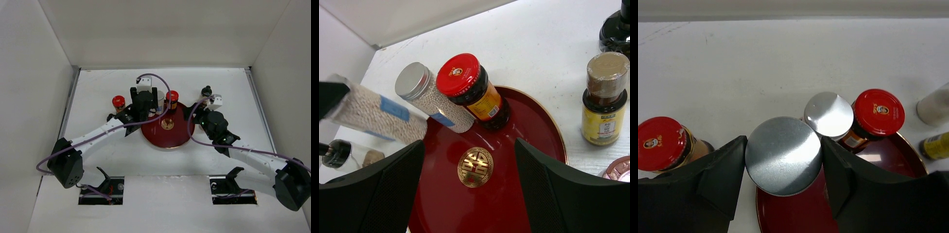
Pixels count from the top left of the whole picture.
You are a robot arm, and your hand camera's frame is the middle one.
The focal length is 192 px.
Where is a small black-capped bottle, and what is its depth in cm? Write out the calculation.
Position in the image: (338, 153)
Edges: (346, 172), (353, 143)
Apparent size = √((353 - 346)² + (172 - 143)²) = 30 px
Physical size ≈ 6.1 cm
Distance from the camera = focal length · physical size / apparent size = 192 · 6.1 / 30 = 39.0 cm
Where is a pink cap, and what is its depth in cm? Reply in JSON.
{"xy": [618, 170], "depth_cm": 15.3}
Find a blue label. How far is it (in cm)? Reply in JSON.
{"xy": [395, 107], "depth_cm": 28.5}
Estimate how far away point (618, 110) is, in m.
0.177
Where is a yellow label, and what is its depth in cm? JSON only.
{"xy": [592, 125], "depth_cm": 21.0}
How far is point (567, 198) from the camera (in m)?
0.064
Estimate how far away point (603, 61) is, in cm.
15.0
